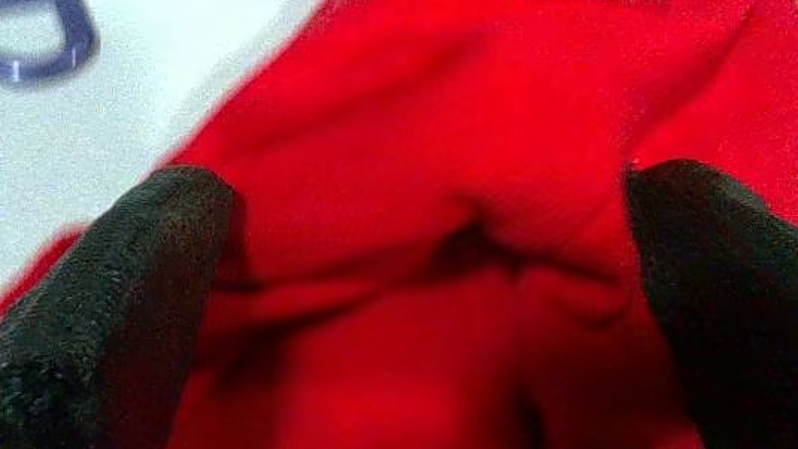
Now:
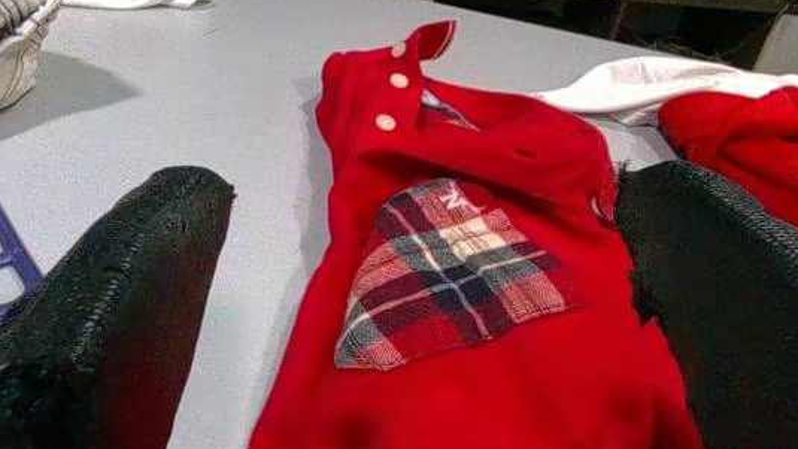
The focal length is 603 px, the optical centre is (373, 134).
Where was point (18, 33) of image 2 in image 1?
out of view
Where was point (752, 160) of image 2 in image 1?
out of view
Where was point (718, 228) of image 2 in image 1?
on the gripper
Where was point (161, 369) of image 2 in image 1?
on the gripper
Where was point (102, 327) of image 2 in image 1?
on the gripper
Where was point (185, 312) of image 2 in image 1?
on the gripper
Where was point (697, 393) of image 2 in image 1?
on the gripper
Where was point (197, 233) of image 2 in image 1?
on the gripper
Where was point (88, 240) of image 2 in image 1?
on the gripper
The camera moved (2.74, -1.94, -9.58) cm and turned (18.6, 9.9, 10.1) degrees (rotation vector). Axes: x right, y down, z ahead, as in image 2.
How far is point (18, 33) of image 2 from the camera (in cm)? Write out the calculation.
Match in image 1: out of view, so can't triangulate
Estimated depth ≈ 34.4 cm
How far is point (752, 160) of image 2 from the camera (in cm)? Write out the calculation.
Match in image 1: out of view, so can't triangulate
Estimated depth ≈ 36.3 cm
